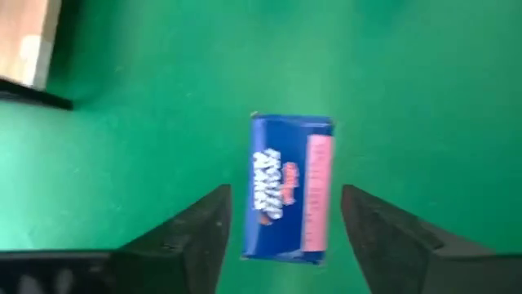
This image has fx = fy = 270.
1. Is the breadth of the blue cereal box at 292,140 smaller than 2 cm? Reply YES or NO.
NO
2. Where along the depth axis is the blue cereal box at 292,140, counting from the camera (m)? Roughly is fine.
~0.13 m
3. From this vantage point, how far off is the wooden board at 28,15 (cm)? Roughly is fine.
~22 cm
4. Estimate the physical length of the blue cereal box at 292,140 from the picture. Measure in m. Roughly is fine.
~0.07 m
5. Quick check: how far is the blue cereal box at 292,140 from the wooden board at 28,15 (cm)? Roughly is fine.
~26 cm
